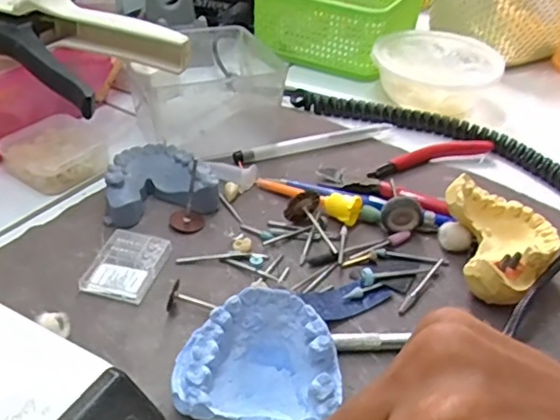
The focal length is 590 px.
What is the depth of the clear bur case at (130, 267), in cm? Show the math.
Edge pixels: (79, 289), (170, 241)
Actual span across the line of sight ≈ 5.6 cm
Span in the image = √((170 − 79)² + (289 − 241)²) = 103 px
Distance from the camera = focal length × actual span / span in the image = 590 × 5.6 / 103 = 32.1 cm
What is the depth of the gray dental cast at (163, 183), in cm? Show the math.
Edge pixels: (105, 197), (217, 178)
Actual span across the line of sight ≈ 7.1 cm
Span in the image = √((217 − 105)² + (197 − 178)²) = 114 px
Distance from the camera = focal length × actual span / span in the image = 590 × 7.1 / 114 = 36.7 cm
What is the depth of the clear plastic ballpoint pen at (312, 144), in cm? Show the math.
Edge pixels: (233, 159), (391, 126)
Actual span across the line of sight ≈ 11.8 cm
Span in the image = √((391 − 233)² + (159 − 126)²) = 161 px
Distance from the camera = focal length × actual span / span in the image = 590 × 11.8 / 161 = 43.2 cm
